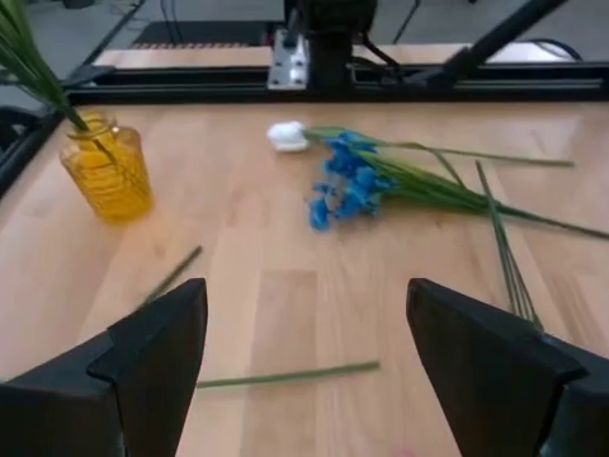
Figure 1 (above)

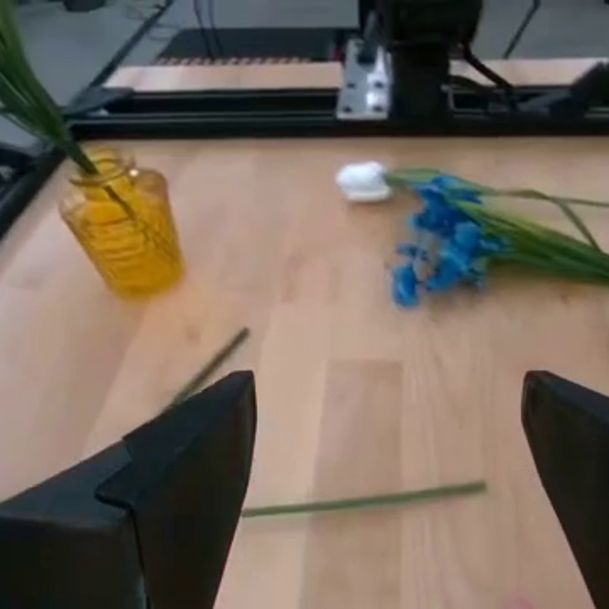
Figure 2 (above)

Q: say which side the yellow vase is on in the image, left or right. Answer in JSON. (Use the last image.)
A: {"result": "left"}
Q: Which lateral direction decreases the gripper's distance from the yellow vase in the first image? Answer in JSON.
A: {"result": "left"}
